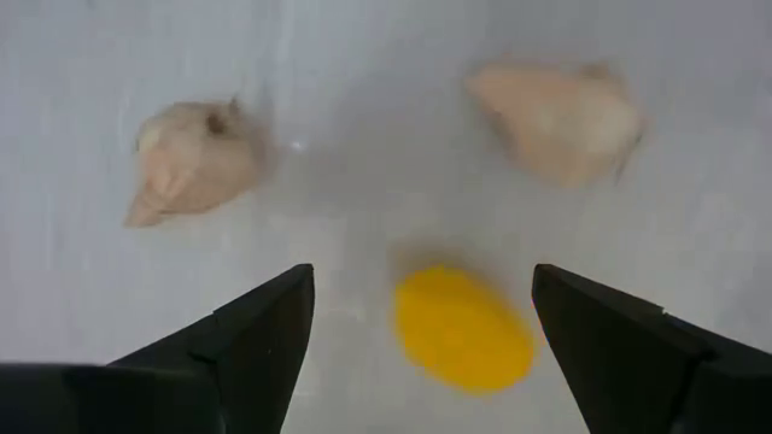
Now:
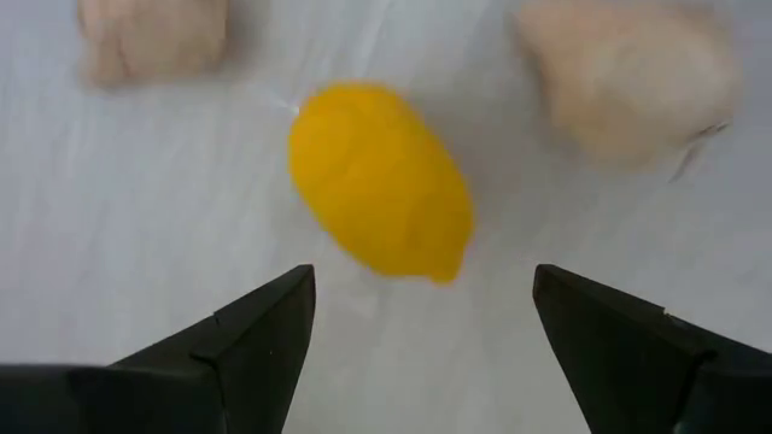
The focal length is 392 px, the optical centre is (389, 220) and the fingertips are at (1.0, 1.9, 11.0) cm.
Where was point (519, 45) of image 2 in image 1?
[477, 103]
